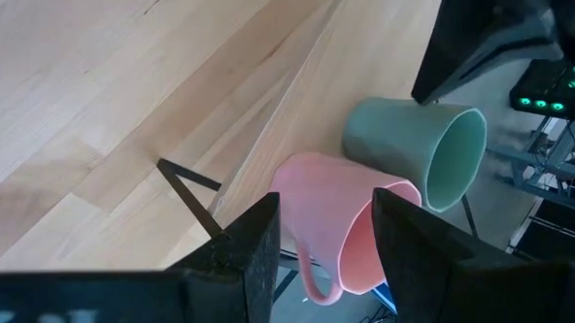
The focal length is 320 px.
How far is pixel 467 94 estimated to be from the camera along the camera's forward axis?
2.29m

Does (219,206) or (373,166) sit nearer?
(219,206)

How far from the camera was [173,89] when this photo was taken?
0.34 metres

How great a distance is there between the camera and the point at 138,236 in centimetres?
37.0

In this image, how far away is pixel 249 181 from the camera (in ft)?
0.84

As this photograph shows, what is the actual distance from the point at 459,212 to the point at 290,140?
123.10 inches

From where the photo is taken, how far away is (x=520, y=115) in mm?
2971

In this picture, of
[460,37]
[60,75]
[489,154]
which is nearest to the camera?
[460,37]

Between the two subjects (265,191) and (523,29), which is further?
(265,191)

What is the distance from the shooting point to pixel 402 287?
0.266ft

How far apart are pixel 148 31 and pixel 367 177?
0.25m

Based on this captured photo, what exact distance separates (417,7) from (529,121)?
352.3 centimetres

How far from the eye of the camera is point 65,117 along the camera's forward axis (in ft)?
0.95

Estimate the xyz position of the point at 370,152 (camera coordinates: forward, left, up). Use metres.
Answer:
(0.282, -0.075, 0.008)

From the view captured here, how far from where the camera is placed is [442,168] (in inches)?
11.60

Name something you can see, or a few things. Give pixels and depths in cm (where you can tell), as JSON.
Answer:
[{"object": "pink mug", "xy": [338, 235], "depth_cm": 20.7}, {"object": "thin black bracket", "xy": [186, 193]}]

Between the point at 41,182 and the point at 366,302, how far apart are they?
2.58 m

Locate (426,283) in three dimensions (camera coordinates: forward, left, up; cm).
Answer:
(6.9, -3.1, -2.7)
